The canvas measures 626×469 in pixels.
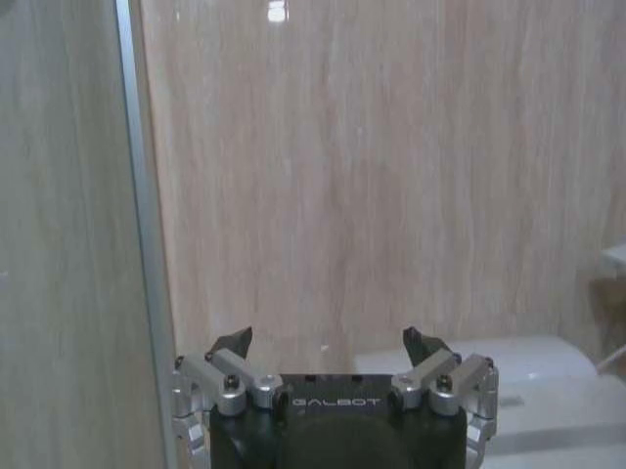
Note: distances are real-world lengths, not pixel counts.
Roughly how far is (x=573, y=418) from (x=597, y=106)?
53.4cm

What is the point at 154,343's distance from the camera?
0.65m

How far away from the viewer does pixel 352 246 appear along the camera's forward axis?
0.69m

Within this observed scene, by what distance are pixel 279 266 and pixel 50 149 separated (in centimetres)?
47.3

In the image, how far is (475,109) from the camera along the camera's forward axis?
66.8 centimetres

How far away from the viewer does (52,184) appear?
61.7cm

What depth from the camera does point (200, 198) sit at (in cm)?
66.0

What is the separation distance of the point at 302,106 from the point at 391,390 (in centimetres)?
57.2

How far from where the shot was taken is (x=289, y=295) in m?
0.69

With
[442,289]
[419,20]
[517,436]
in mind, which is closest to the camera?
[517,436]

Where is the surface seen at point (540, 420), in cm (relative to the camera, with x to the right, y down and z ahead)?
(31.1, 18.9, 43.8)

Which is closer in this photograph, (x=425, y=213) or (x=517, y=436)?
(x=517, y=436)

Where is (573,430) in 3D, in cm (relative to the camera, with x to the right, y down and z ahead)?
(34.6, 19.3, 42.4)

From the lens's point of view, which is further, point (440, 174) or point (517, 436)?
point (440, 174)

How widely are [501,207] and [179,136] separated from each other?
0.70 metres

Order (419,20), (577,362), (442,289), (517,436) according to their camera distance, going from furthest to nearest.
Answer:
1. (442,289)
2. (419,20)
3. (577,362)
4. (517,436)

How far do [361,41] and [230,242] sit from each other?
1.350 feet

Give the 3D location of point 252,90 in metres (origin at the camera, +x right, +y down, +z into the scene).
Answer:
(-0.129, -0.226, 0.642)

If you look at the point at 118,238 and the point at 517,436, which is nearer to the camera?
the point at 517,436

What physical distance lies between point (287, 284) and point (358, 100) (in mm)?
327

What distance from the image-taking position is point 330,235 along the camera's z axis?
0.68 m

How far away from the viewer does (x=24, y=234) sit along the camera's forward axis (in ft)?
2.06

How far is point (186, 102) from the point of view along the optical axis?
2.103ft
